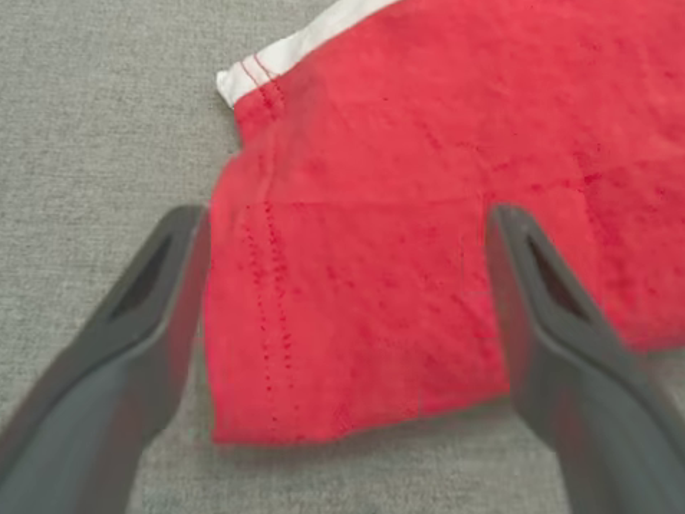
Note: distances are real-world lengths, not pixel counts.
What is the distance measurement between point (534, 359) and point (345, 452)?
0.324 feet

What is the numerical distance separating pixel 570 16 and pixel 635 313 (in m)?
0.08

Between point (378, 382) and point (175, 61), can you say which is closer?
point (378, 382)

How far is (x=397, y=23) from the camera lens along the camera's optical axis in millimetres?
197

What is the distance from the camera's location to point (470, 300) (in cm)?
15.7

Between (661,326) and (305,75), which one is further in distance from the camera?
(305,75)

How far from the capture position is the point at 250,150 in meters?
0.20

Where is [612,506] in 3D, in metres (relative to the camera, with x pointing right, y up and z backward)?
(0.025, -0.023, -0.068)

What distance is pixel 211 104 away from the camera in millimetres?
238

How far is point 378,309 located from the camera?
15.7cm

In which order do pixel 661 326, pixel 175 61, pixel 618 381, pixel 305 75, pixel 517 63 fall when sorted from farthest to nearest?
pixel 175 61 > pixel 305 75 > pixel 517 63 > pixel 661 326 > pixel 618 381

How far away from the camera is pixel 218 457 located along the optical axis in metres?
0.17

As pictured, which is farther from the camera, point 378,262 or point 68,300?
point 68,300

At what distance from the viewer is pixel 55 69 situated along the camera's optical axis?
23.9 centimetres

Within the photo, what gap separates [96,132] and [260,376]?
115 mm

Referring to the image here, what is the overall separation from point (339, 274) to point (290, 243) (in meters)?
0.01

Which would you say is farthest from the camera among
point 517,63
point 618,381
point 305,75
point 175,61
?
point 175,61

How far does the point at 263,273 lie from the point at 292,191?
0.02 m

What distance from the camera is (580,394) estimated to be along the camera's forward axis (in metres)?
0.07

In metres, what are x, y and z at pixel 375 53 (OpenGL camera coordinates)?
(0.009, 0.057, -0.195)

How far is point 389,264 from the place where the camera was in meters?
0.16

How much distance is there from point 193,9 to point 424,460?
0.643 feet

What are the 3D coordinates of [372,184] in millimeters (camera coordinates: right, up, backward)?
(7, 18, -169)
